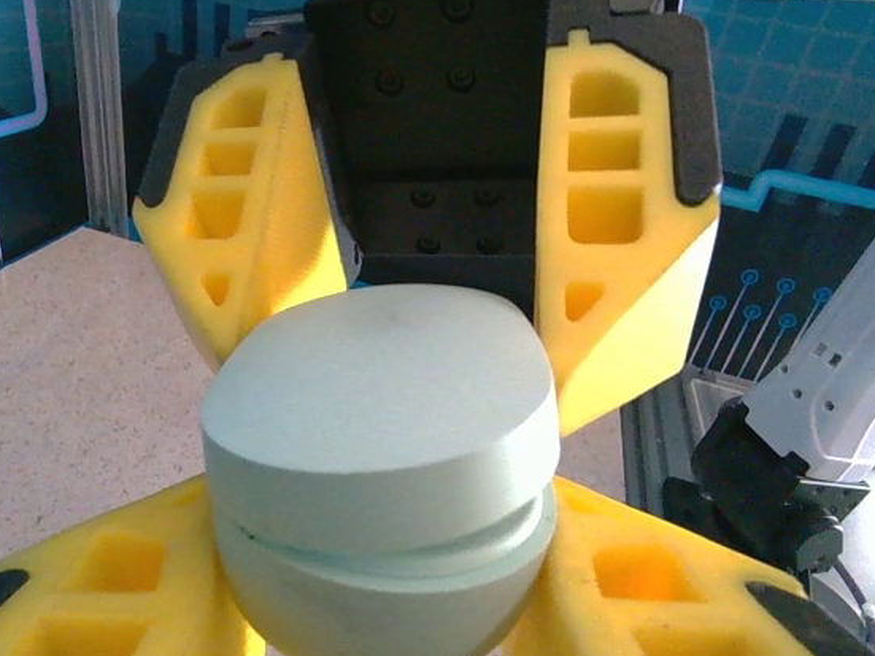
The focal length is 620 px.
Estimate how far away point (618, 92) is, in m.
0.10
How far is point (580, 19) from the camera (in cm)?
10.7
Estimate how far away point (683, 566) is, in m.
0.07
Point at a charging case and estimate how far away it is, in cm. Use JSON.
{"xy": [380, 421], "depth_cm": 6.0}
